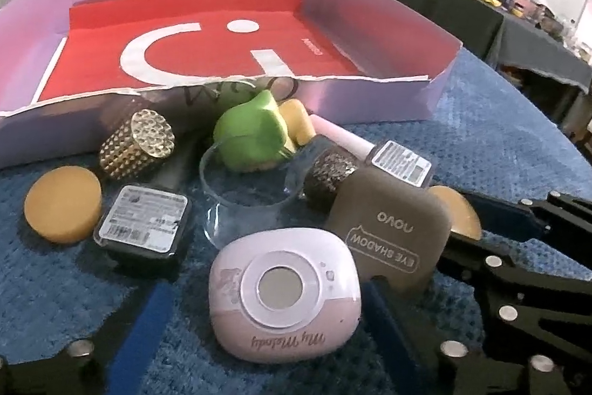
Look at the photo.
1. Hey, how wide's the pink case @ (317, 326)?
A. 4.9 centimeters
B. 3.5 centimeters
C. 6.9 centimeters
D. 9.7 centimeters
A.
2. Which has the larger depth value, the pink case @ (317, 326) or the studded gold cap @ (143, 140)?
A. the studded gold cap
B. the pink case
A.
